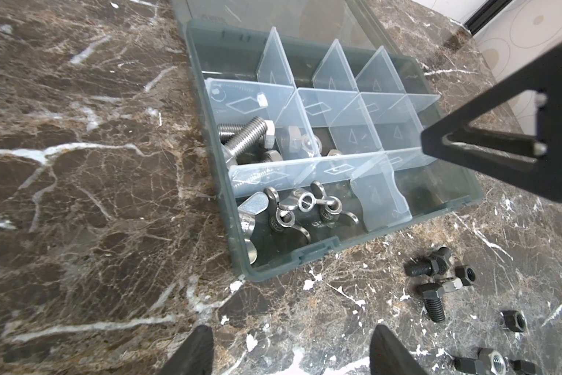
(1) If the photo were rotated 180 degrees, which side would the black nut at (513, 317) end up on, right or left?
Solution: left
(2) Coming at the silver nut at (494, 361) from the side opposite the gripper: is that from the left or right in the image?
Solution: right
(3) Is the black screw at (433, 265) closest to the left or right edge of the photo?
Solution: right
